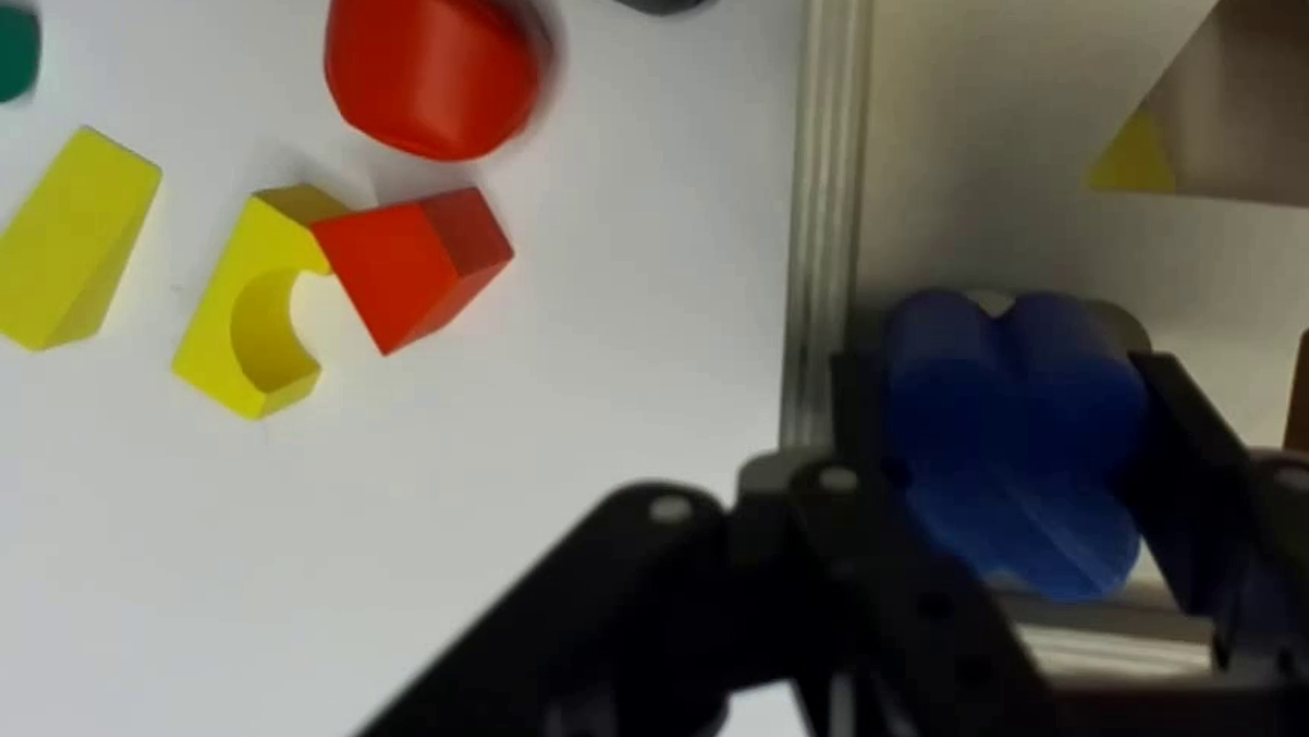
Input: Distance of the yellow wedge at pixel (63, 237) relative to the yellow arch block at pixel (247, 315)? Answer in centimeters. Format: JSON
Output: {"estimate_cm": 6.8}
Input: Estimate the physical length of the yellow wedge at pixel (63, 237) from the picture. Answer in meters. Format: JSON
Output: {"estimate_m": 0.065}
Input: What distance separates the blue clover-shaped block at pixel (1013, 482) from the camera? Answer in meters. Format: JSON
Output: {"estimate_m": 0.153}
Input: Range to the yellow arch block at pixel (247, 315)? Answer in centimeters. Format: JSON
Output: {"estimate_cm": 32.7}
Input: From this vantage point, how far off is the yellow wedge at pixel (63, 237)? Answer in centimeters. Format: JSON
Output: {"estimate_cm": 34.0}
